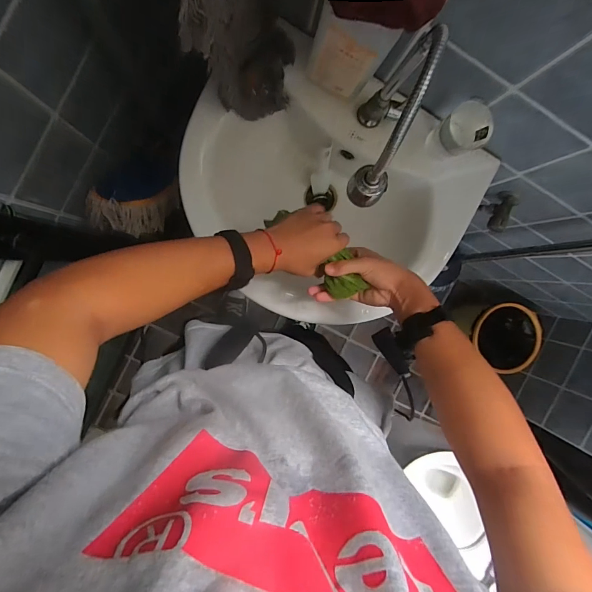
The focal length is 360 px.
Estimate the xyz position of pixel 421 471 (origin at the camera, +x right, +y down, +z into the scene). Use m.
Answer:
(0.432, 0.604, 1.247)

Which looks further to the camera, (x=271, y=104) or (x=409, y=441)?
(x=409, y=441)

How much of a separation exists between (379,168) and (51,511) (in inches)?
16.92

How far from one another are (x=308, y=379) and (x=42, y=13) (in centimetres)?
56.3

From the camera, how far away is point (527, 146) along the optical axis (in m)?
0.626

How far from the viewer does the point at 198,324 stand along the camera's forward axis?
1.683ft

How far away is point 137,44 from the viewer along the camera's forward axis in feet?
2.242

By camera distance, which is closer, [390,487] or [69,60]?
[390,487]

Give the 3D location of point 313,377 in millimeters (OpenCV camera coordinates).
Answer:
(18, 85, 379)

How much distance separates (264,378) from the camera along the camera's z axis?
1.181ft

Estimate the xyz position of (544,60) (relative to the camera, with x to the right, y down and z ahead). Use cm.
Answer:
(30.5, -28.8, 44.3)

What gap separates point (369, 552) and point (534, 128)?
2.203ft

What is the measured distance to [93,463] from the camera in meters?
0.218

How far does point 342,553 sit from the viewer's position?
0.211m

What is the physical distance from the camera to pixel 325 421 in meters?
0.304

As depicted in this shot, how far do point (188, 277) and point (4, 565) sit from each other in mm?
273

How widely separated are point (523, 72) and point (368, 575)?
1.892 feet

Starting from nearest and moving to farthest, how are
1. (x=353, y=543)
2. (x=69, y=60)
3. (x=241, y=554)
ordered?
(x=241, y=554)
(x=353, y=543)
(x=69, y=60)

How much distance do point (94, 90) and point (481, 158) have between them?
70.7 cm

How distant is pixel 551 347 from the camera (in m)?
1.343

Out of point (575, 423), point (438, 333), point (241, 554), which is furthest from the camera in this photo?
point (575, 423)

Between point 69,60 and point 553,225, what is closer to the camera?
point 69,60

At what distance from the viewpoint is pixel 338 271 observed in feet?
1.672
